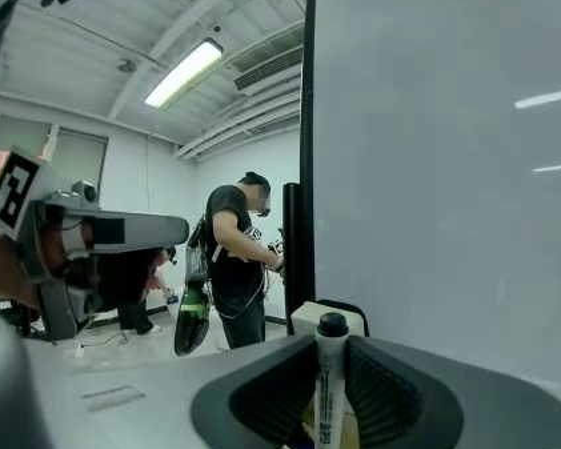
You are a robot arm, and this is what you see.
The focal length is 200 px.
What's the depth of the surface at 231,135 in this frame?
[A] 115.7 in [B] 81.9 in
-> A
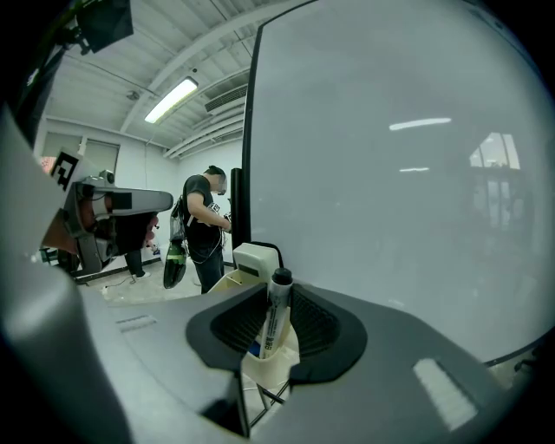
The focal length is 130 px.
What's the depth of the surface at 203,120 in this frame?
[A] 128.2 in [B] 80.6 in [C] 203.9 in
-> B
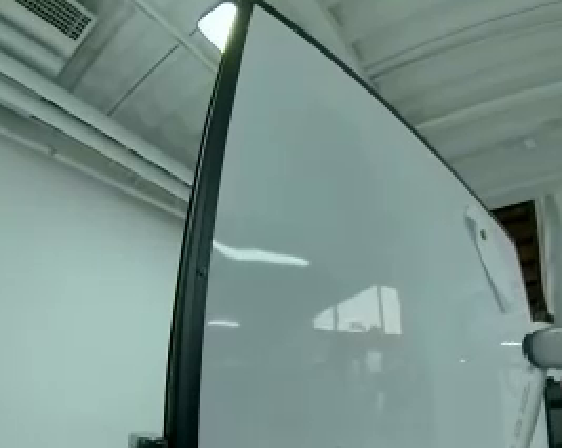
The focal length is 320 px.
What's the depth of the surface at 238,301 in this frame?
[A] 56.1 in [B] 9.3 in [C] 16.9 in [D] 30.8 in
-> B
